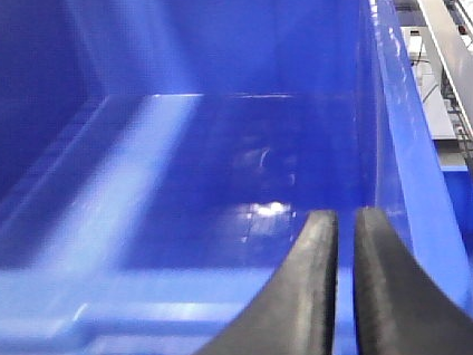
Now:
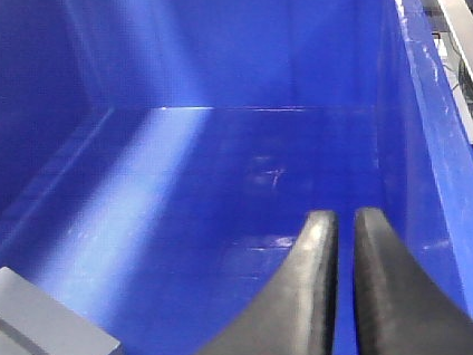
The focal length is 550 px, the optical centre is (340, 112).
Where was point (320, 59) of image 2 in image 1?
[303, 49]
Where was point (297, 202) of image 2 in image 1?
[283, 176]
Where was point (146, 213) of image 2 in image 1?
[144, 187]
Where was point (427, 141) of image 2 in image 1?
[386, 101]
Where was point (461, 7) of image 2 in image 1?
[437, 2]
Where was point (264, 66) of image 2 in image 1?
[251, 55]
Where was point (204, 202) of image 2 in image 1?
[197, 177]
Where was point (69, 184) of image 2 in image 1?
[72, 163]
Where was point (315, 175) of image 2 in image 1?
[298, 153]
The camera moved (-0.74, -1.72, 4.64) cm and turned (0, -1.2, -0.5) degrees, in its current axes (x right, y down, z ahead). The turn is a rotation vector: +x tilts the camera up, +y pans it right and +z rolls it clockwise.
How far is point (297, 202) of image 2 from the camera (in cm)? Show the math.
Match in image 1: (283, 176)
Lens distortion: small
With the camera's turn undone = (283, 176) rotated by (0, 1.2, 0.5) degrees = (294, 175)
Shift in y = 175 − 202 = -27 px
Pixels from centre = 175 − 112 = 63 px
Depth = (focal length × move down − pixels from centre × move ahead) ÷ shift = (550 × (-1.72) − 63 × 4.64) ÷ (-27) = (-946 − 292.32) ÷ (-27) = -1238.32 ÷ (-27) = 45.9 cm
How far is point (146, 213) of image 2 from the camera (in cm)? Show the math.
Match in image 1: (144, 187)
Lens distortion: small
With the camera's turn undone = (144, 187) rotated by (0, 1.2, 0.5) degrees = (156, 185)
Shift in y = 185 − 213 = -28 px
Pixels from centre = 185 − 112 = 73 px
Depth = (focal length × move down − pixels from centre × move ahead) ÷ shift = (550 × (-1.72) − 73 × 4.64) ÷ (-28) = (-946 − 338.72) ÷ (-28) = -1284.72 ÷ (-28) = 45.9 cm
